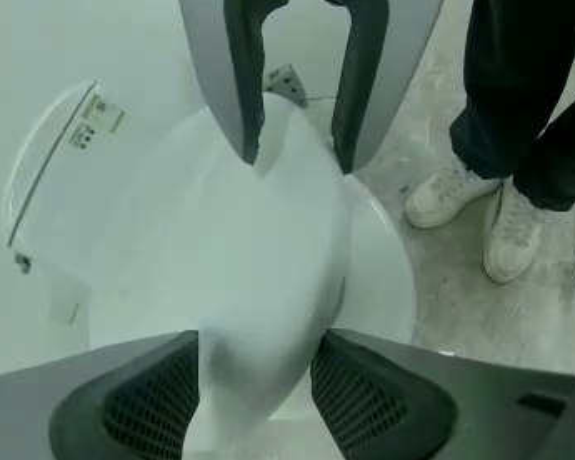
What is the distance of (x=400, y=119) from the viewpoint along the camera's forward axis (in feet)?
2.477

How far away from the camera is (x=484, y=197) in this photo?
603 millimetres

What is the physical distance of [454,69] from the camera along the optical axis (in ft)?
2.413

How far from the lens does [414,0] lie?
0.254 ft

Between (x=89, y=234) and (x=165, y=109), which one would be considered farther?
(x=165, y=109)

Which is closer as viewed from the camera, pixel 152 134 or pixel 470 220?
pixel 152 134

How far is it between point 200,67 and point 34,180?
46.6 cm

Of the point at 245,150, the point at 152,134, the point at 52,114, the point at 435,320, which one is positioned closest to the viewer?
the point at 245,150

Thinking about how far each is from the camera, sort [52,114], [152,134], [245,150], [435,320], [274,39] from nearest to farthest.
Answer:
[245,150] → [52,114] → [152,134] → [435,320] → [274,39]

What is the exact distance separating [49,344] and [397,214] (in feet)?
3.860

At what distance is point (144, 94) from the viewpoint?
27.31 inches

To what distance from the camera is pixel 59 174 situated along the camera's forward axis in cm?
34.6

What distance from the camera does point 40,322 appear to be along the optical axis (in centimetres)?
56.5

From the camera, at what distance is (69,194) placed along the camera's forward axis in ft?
1.203

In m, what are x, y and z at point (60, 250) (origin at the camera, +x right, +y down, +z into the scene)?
(-0.430, 0.048, 0.370)

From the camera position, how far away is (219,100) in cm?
10.5

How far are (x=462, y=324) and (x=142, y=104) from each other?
1.122m

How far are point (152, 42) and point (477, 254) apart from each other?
3.847ft

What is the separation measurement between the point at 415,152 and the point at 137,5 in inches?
40.23

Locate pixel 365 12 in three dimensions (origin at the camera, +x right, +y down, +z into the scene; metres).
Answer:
(0.037, -0.094, 0.087)

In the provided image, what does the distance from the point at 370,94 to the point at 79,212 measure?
52.1 centimetres

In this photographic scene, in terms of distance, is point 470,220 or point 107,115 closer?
point 107,115

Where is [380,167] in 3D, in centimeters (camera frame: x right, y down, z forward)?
(28.4, -18.5, 73.4)
